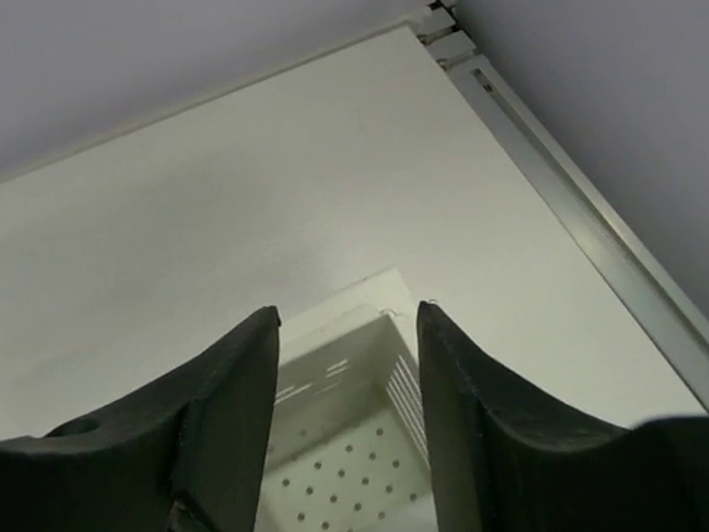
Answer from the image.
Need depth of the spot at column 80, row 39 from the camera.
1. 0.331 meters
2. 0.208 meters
1
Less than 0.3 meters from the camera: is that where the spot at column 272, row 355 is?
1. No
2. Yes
2
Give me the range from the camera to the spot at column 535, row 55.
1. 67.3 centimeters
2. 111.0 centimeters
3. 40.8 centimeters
3
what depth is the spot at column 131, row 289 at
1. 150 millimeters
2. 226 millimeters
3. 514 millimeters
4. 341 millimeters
4
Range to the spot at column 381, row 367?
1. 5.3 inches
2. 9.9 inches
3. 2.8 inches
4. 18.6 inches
2
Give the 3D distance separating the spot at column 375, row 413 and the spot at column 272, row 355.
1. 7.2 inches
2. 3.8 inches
1
